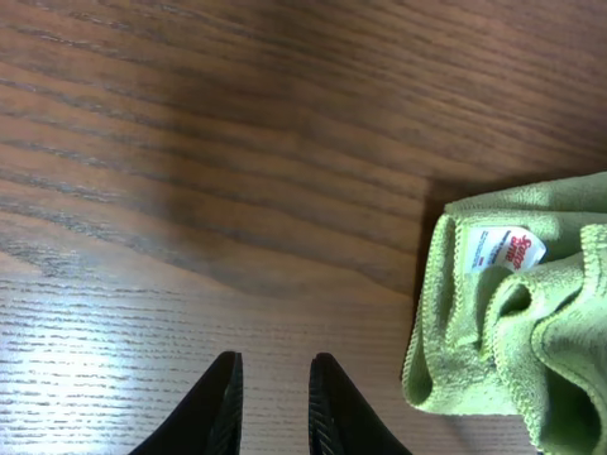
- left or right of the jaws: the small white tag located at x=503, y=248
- right
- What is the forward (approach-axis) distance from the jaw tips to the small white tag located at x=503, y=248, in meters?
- 0.076 meters
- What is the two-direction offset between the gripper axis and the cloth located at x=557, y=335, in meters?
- 0.122 meters to the right; 0.046 meters down
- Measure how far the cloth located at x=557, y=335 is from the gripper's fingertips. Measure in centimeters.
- 14.6 centimeters
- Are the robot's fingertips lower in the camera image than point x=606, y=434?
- no
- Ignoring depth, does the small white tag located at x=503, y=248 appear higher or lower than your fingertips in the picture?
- higher
